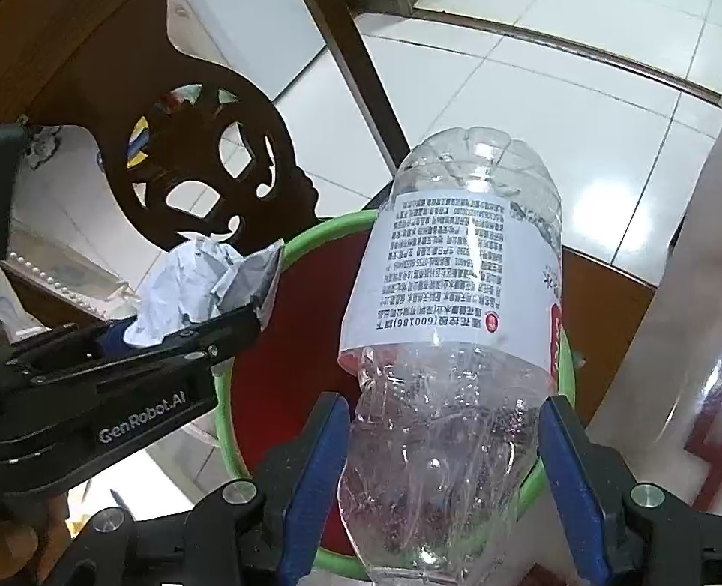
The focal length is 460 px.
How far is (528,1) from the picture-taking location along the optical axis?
130.9cm

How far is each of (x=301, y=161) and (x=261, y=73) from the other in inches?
14.81

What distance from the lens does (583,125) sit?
1050 mm

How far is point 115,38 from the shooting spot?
0.277 meters

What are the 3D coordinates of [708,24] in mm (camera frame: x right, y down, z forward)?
(1136, -933, 1037)

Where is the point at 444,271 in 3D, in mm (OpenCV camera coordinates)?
(21, -5, 118)

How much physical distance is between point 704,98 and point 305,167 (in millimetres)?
1181

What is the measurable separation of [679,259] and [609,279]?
314 mm

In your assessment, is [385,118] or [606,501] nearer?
[606,501]

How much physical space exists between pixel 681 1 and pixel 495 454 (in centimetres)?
183.1

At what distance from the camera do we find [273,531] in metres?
0.072

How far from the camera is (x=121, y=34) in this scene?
0.278 metres

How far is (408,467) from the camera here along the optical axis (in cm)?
11.1

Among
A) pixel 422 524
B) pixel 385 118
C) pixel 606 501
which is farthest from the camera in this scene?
pixel 385 118

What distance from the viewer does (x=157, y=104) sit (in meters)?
0.327

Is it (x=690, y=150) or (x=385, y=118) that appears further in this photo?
(x=690, y=150)

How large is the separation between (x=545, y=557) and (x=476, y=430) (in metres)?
0.102

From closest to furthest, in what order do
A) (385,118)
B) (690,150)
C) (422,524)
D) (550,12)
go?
(422,524) < (385,118) < (690,150) < (550,12)

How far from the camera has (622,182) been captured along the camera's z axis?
0.959 metres

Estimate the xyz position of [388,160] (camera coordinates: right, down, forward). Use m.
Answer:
(0.030, -0.156, 0.533)

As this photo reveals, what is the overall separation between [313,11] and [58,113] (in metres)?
0.245

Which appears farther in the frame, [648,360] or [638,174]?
[638,174]

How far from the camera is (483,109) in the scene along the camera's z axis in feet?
3.847
